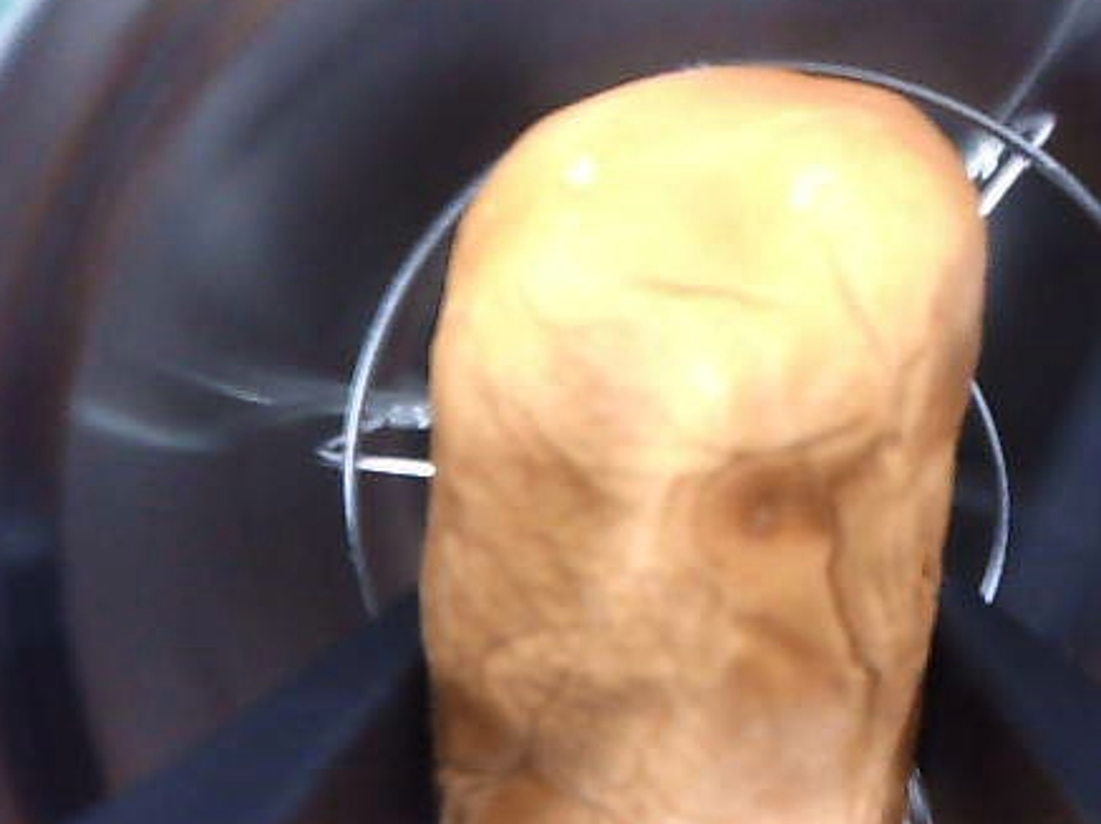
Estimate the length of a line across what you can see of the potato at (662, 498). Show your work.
Actual size ~ 3.9 cm
Edge pixels: (433, 488), (949, 512)
Size in the image = sqrt((949 - 433)**2 + (512 - 488)**2) = 517 px
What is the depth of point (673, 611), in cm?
7.8
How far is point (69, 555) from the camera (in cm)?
10.5
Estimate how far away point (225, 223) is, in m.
0.113
